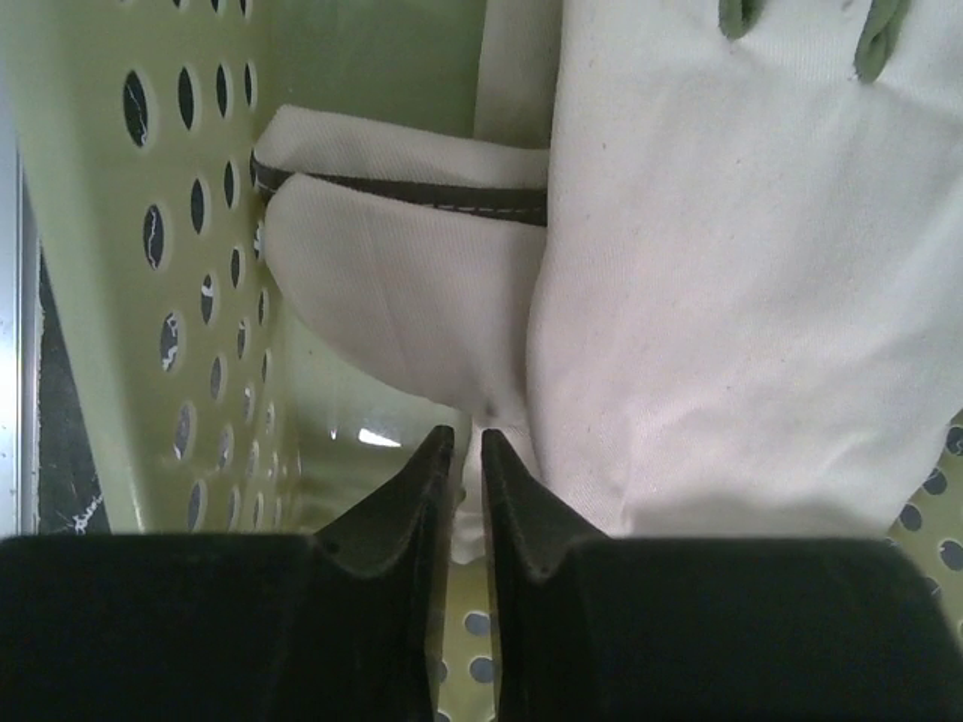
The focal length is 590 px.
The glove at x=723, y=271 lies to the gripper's right.
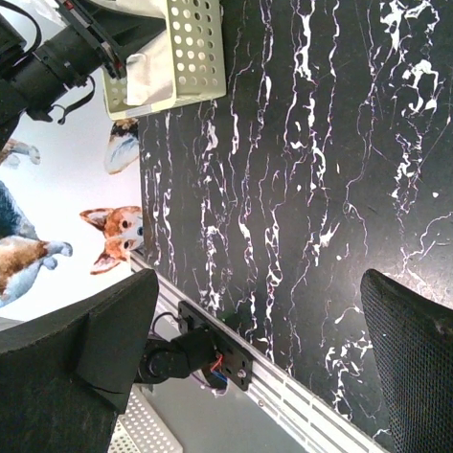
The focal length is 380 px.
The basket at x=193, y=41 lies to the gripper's left.
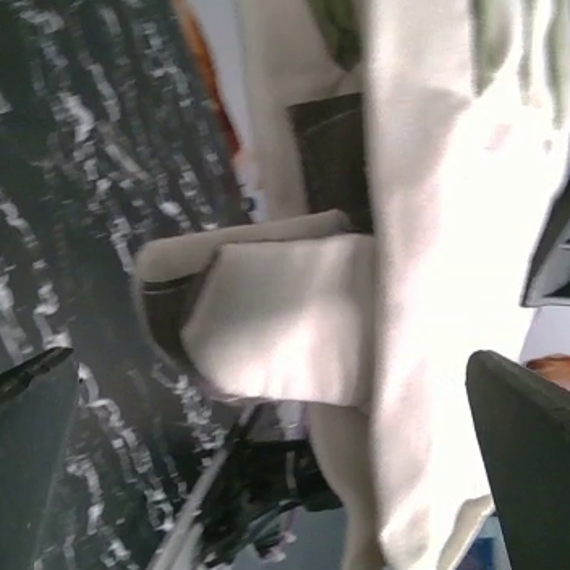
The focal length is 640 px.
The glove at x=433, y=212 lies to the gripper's right.
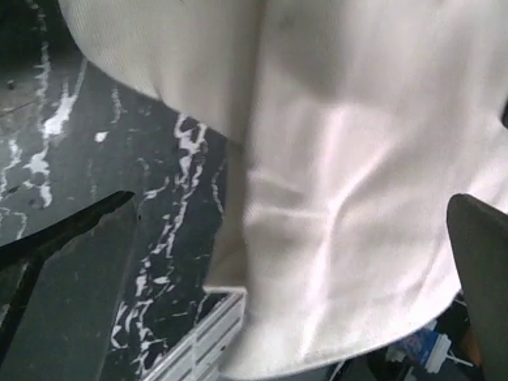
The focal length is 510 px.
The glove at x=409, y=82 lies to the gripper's right.
